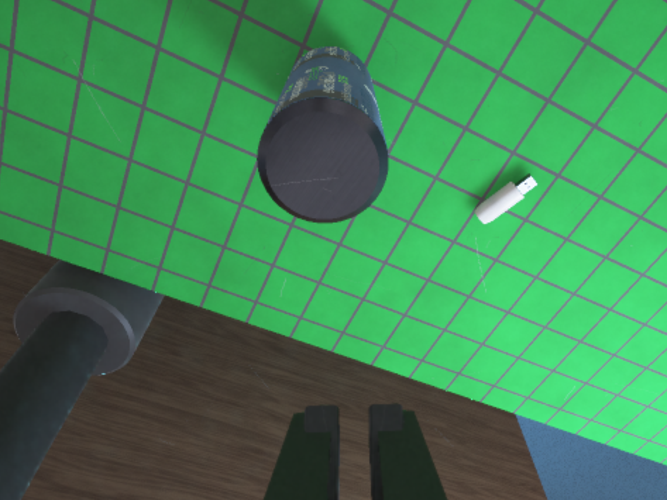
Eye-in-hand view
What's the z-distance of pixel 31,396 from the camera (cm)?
Approx. 30.8 cm
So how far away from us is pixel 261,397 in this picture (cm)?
Approx. 75.4 cm
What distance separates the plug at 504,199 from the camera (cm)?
Approx. 33.3 cm
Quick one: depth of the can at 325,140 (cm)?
Approx. 18.9 cm
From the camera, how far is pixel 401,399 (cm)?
Approx. 88.3 cm
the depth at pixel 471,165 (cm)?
Approx. 33.3 cm
